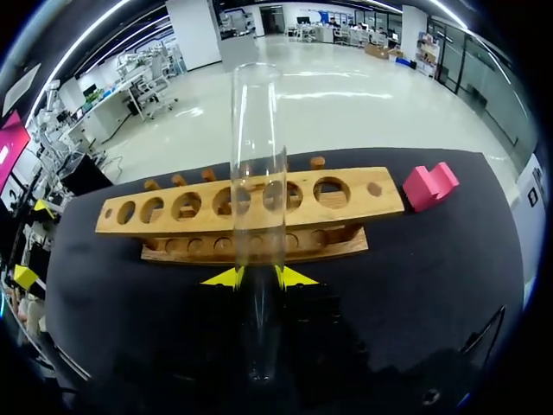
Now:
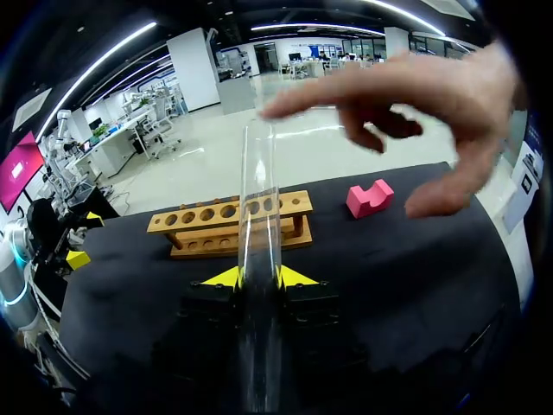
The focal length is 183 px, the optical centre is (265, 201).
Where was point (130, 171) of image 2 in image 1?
[124, 134]
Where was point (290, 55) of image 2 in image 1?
[298, 19]
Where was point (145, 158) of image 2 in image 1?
[140, 119]
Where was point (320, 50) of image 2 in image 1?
[331, 17]
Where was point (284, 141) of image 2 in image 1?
[292, 102]
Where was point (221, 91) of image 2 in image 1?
[223, 49]
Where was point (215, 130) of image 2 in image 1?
[215, 89]
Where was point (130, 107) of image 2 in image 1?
[125, 69]
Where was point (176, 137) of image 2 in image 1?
[173, 97]
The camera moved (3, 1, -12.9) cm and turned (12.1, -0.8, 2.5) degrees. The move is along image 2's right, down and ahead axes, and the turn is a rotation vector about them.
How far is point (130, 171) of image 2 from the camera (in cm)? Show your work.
Match in image 1: (124, 134)
Lens distortion: too large to triangulate
Depth ≈ 249.4 cm
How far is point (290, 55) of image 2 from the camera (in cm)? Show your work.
Match in image 1: (298, 19)
Lens distortion: too large to triangulate
Depth ≈ 468.3 cm
